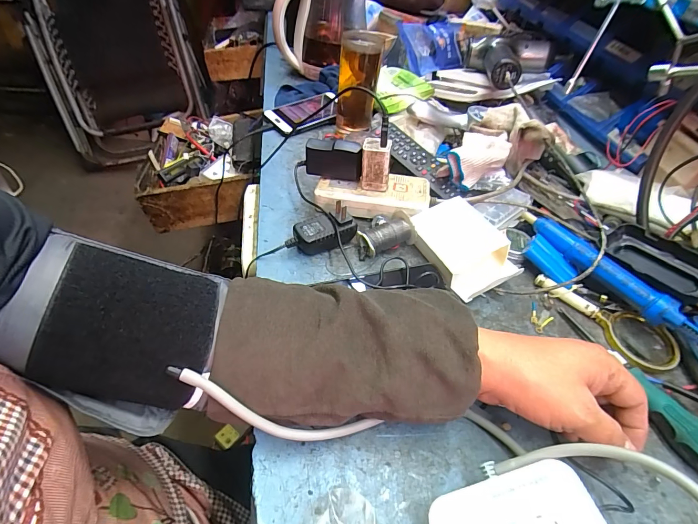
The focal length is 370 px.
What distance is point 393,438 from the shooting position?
30.3cm

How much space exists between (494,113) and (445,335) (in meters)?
0.41

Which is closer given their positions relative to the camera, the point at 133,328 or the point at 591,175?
the point at 133,328

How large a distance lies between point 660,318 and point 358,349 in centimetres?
32.2

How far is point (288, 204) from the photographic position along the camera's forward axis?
1.651 ft

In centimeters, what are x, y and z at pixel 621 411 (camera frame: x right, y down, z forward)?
(21.4, 11.8, 28.9)

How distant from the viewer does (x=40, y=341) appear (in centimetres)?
21.6

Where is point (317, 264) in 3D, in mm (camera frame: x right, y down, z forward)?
(-37, 3, 430)

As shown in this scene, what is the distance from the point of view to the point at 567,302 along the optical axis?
0.42m

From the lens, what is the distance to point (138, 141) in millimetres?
1872

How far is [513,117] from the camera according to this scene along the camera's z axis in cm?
53.1

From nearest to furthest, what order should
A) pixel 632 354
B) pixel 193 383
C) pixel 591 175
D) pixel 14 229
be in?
pixel 14 229
pixel 193 383
pixel 632 354
pixel 591 175

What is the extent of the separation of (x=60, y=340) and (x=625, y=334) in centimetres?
50.6

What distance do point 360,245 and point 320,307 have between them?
0.18m

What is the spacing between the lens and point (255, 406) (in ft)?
0.87

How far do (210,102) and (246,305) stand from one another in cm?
175.7

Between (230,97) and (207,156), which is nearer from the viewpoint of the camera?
(207,156)

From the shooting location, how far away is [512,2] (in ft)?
3.09

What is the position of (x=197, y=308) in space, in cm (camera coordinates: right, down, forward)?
(-11.1, 3.4, 27.0)

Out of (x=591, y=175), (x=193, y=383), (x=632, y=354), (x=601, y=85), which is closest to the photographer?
(x=193, y=383)

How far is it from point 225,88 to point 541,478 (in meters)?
1.94

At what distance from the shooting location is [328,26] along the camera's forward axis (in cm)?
76.2

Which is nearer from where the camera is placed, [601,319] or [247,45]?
[601,319]
